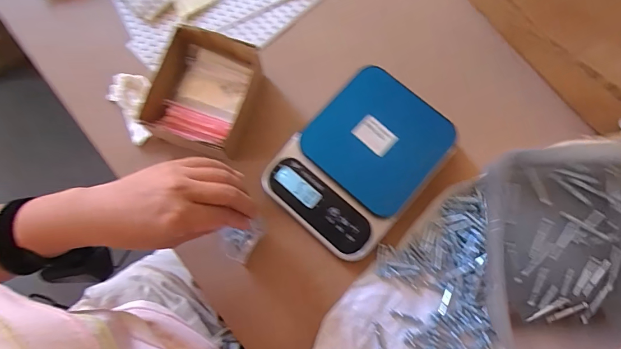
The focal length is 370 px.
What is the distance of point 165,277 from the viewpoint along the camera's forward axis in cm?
47.6

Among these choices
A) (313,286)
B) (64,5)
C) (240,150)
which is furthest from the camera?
(64,5)

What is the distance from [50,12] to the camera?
1.629 ft

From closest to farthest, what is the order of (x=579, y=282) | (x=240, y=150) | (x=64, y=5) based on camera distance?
1. (x=579, y=282)
2. (x=240, y=150)
3. (x=64, y=5)

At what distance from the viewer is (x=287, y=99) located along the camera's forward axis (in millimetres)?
542

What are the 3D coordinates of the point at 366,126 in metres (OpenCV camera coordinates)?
(0.063, -0.055, 0.421)

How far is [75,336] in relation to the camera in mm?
260

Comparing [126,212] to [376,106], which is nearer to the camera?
[126,212]

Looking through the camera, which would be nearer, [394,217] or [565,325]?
[565,325]

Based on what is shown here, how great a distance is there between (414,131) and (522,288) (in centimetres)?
19.2

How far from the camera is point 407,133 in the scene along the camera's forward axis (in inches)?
16.64

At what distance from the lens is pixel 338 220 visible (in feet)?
1.358

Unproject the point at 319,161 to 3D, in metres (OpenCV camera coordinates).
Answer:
(0.010, -0.014, 0.415)

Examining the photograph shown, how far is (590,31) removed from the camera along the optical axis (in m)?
0.367

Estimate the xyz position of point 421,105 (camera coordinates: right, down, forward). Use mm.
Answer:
(128, -79, 427)

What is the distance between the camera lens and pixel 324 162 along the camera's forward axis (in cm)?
41.5

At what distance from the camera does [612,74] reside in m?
0.386

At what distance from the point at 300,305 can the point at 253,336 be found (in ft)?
0.196

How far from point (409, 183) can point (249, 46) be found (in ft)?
0.781

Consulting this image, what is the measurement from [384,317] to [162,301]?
263 millimetres

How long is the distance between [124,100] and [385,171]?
1.070ft

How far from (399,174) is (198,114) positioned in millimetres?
237
